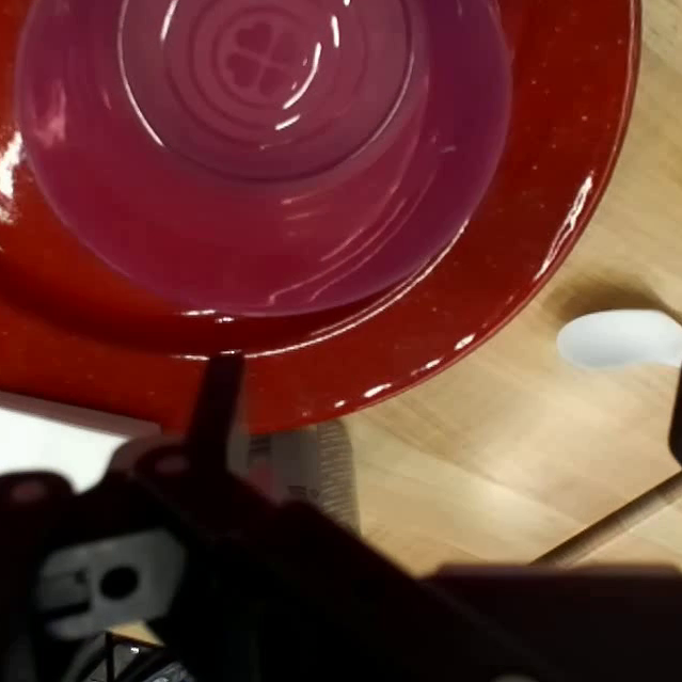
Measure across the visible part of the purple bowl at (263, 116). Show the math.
Real size ≈ 14.4 cm
Edge pixels: (15, 117), (507, 117)
Apparent size = 507 - 15 = 492 px
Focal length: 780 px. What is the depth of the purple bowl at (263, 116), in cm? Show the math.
Distance from the camera = focal length × real size / apparent size = 780 × 14.4 / 492 = 22.8 cm
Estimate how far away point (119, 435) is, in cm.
28.8
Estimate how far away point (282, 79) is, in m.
0.23
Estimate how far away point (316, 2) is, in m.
0.21
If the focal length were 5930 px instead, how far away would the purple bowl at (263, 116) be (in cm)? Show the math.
Distance from the camera = focal length × real size / apparent size = 5930 × 14.4 / 492 = 173.6 cm
